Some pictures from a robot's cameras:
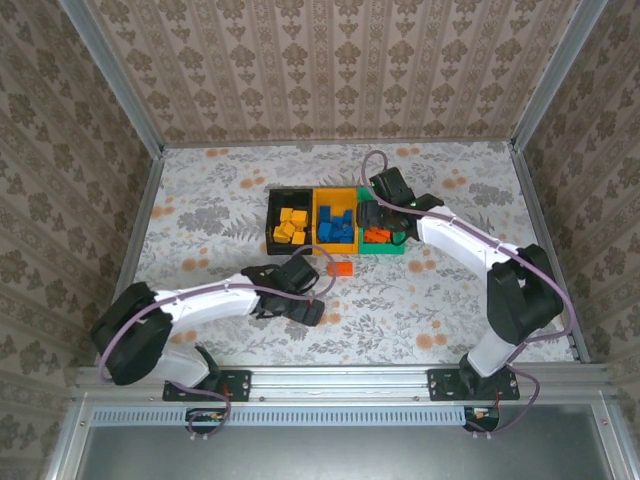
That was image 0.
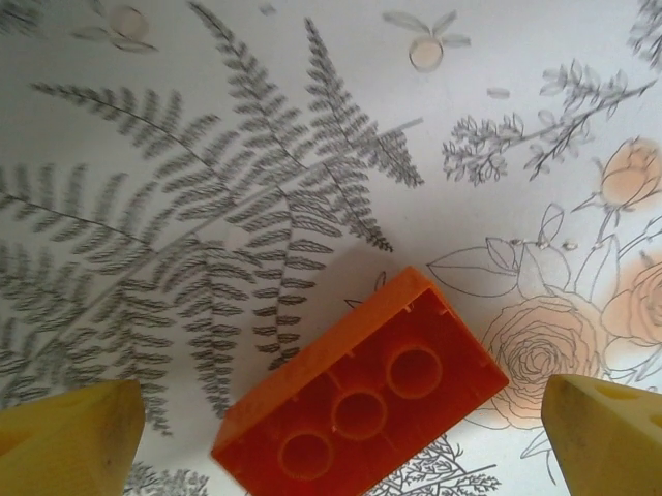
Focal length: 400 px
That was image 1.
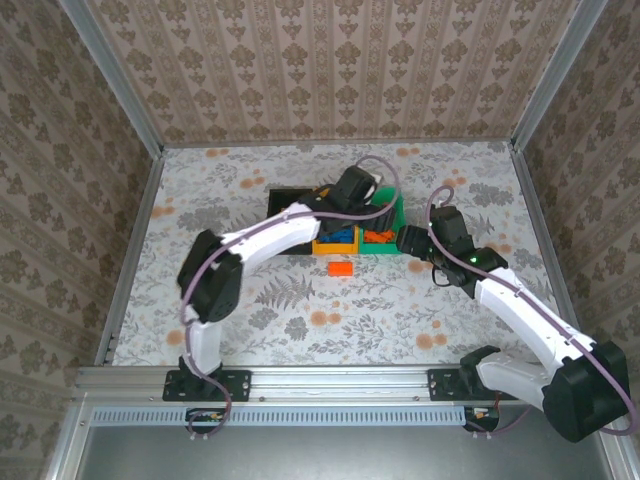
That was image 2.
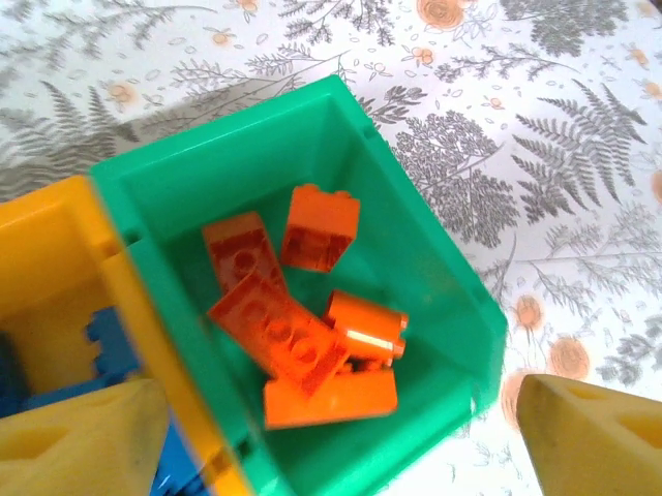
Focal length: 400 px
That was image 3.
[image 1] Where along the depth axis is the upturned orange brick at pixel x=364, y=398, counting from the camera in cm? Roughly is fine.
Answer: I'd estimate 9 cm.
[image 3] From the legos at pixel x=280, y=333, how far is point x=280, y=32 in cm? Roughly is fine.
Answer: Straight line: 22 cm.
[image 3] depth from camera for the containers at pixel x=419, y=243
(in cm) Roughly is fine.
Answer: Somewhere near 19 cm.
